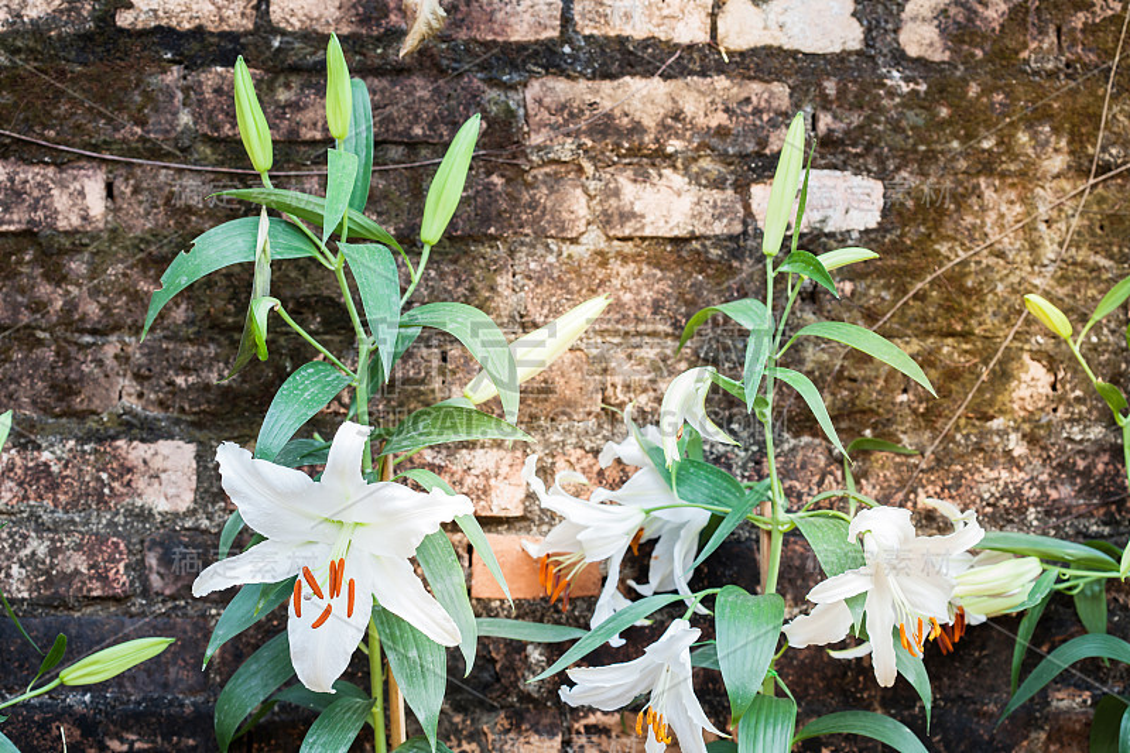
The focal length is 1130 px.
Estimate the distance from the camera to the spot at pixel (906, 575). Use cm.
I'd say 82.4 centimeters.
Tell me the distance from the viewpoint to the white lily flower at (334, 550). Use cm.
Maybe 80.1 centimeters.
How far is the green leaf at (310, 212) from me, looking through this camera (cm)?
The camera is 82.3 centimeters from the green leaf at (310, 212).
